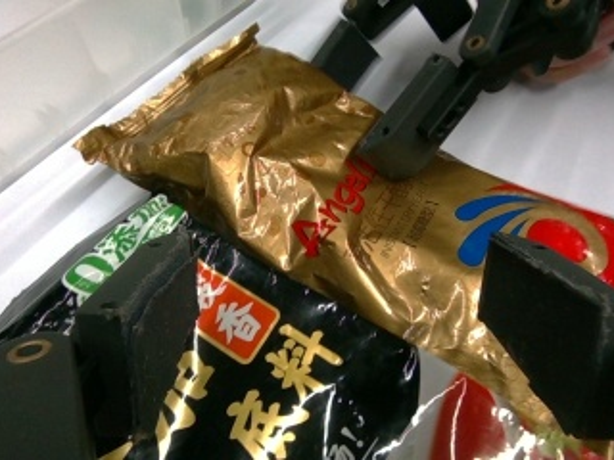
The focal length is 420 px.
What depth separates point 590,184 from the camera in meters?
0.186

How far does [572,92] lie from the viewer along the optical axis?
0.220 metres

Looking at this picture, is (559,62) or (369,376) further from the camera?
(559,62)

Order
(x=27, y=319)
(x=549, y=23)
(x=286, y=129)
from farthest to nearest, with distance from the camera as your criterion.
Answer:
(x=286, y=129), (x=549, y=23), (x=27, y=319)

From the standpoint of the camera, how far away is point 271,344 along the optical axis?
0.111m

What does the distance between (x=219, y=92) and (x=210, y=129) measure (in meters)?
0.019

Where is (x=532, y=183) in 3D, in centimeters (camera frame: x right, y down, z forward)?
(9.9, -2.1, 18.4)

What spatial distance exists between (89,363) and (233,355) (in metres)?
0.048

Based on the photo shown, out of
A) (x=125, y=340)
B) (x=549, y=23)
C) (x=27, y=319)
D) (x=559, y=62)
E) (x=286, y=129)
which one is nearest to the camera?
(x=125, y=340)

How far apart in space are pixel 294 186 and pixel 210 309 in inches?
1.84

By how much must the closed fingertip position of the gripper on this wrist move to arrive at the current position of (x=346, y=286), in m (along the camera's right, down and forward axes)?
(0.003, 0.009, 0.010)

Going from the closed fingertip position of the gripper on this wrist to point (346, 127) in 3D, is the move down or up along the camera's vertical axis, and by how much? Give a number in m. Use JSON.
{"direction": "up", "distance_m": 0.044}

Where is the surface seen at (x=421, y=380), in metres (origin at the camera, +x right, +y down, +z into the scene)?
(0.030, 0.040, 0.110)

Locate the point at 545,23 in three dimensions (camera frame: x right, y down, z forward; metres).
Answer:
(0.068, -0.059, 0.118)

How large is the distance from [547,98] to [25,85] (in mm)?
234

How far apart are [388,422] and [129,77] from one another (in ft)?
0.568

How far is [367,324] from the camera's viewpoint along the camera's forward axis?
118mm

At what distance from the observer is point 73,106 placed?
16.5cm

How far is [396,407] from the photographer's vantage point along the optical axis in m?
0.106

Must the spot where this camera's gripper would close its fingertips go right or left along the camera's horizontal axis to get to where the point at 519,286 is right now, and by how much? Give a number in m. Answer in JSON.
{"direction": "right", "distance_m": 0.031}

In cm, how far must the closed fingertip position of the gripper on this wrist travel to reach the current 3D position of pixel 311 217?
2.1

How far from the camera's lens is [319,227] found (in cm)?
12.9

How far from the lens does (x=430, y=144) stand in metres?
0.137

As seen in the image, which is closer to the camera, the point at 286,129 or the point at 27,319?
the point at 27,319

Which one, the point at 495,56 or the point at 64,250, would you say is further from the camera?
the point at 64,250

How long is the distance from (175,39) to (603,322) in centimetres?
20.2

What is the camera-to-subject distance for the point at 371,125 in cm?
14.8
